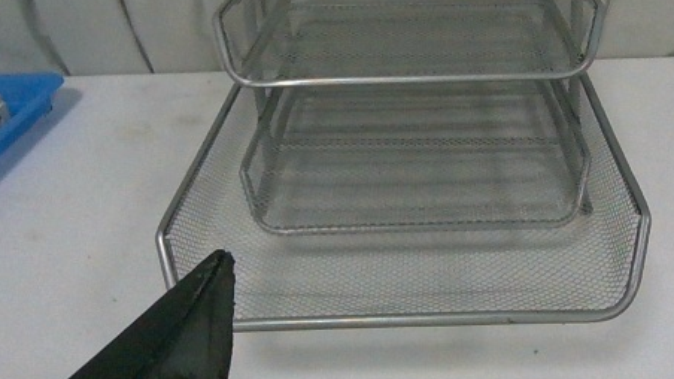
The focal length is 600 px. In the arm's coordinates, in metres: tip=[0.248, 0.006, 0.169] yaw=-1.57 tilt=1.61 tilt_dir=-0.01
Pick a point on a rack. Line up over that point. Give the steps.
Rack: at (413, 75)
Going straight down, the gripper lands: below the image
Offset right in the image ≈ -0.005 m
Offset up in the image ≈ 0.260 m
Image right, in the arm's axes = (cos(yaw), sin(yaw)) = (cos(-1.57), sin(-1.57)) = (0.001, -1.000)
Image up, in the arm's axes = (-sin(yaw), cos(yaw)) = (1.000, 0.001)
Move = offset right * image right + offset up * image up = -0.005 * (0.001, -1.000) + 0.260 * (1.000, 0.001) = (0.260, 0.005) m
Target = tip + move = (0.248, 0.006) + (0.260, 0.005) = (0.508, 0.011) m
Length of the move = sqrt(0.260^2 + 0.005^2) = 0.260 m
Lined up to begin with (within 0.02 m)? 0.260 >= 0.02, so no
